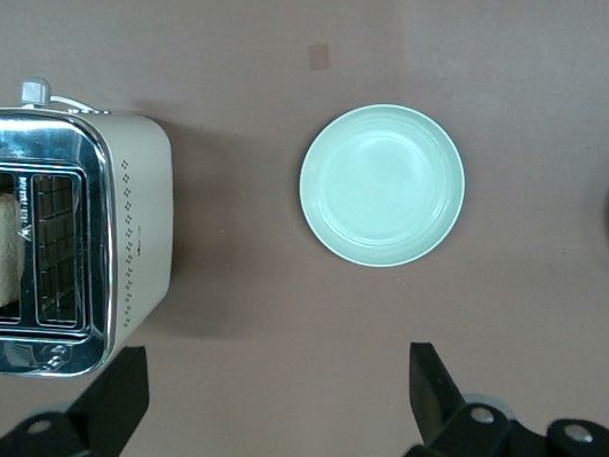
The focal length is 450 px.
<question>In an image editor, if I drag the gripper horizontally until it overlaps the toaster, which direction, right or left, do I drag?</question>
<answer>Left.</answer>
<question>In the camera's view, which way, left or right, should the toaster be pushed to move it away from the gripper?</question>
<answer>Left.</answer>
